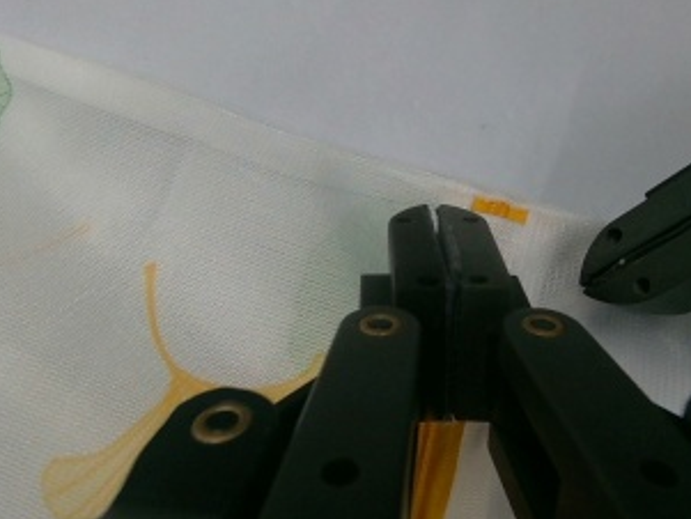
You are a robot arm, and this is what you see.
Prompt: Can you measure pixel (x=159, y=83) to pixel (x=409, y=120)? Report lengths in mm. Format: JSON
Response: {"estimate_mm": 67}

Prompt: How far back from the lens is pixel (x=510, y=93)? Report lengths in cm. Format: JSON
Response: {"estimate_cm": 12.9}

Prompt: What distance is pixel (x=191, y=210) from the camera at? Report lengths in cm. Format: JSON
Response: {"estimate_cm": 12.1}

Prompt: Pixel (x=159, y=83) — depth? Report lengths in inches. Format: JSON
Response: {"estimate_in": 5.4}

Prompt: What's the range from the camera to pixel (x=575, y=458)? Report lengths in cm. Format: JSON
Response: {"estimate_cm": 4.4}

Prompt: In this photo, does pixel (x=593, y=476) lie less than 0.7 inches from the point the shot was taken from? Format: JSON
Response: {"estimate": false}

